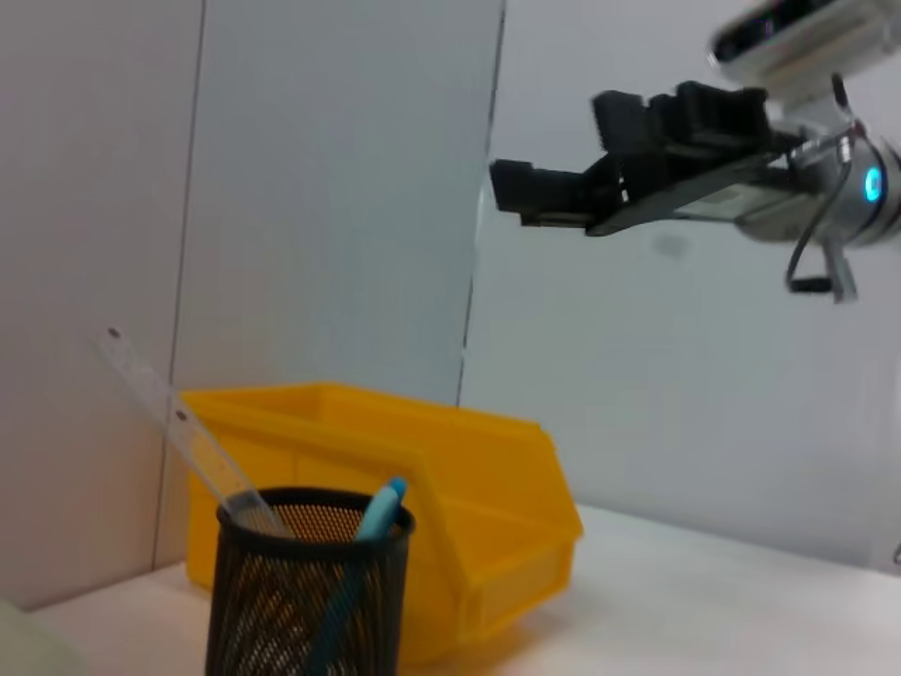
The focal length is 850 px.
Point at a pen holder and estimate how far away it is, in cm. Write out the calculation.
Location: (320, 595)
Edges: (215, 578), (403, 592)
Size in the image = √((403 - 215)² + (592 - 578)²) = 189 px
Actual size ≈ 7.5 cm
Depth = focal length × actual size / size in the image = 850 × 7.5 / 189 = 33.7 cm
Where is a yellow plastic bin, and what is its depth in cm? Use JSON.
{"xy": [489, 500], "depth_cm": 55.8}
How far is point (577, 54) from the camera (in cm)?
84.5
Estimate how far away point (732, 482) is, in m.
0.796
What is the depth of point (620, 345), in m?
0.835
